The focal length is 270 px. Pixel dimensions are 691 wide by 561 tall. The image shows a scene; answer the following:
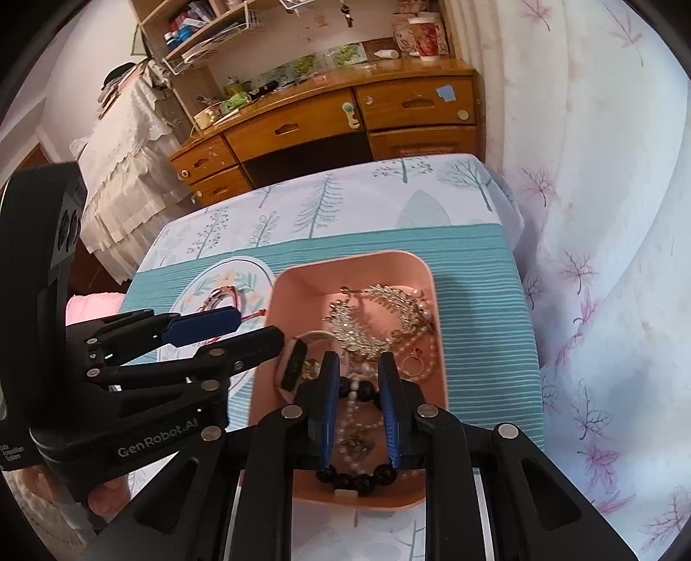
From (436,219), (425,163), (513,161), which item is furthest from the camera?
(513,161)

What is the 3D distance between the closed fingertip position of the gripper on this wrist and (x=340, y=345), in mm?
74

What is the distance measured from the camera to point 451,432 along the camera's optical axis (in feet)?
0.216

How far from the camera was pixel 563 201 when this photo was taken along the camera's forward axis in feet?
0.843

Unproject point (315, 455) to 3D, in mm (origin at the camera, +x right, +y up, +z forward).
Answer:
(-11, -44, 63)

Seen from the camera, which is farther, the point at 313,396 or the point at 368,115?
the point at 368,115

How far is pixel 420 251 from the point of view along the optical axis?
0.253 m

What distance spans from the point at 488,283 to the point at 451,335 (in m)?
0.062

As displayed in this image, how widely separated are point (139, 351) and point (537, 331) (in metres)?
0.595

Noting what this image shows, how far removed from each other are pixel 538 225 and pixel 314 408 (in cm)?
59.5

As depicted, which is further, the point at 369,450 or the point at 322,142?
the point at 322,142

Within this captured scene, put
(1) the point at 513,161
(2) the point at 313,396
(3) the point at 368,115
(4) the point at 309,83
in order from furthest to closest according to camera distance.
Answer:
(4) the point at 309,83 > (3) the point at 368,115 > (1) the point at 513,161 > (2) the point at 313,396

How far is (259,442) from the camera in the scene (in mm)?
61

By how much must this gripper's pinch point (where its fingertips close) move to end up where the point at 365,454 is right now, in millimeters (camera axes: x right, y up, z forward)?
(5, -73, 31)

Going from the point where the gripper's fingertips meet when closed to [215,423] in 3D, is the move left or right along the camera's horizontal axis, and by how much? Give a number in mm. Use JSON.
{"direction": "left", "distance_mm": 50}

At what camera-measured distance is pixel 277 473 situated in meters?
0.052

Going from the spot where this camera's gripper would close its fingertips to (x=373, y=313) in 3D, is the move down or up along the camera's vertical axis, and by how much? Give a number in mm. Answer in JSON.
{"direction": "up", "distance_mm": 22}

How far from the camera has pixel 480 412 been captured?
16.1cm

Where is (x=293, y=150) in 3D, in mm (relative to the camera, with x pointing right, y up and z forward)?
(-219, 505, 794)

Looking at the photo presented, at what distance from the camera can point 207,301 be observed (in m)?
0.291

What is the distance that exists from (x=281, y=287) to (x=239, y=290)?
105 millimetres

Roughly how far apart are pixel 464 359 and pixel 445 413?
0.409 feet

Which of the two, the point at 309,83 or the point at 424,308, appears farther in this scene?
the point at 309,83

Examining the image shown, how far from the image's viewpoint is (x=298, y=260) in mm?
293

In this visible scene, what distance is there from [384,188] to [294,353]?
9.42 inches

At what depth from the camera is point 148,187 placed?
2.785 feet

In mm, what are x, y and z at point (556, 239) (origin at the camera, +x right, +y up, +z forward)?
(297, 86, 304)
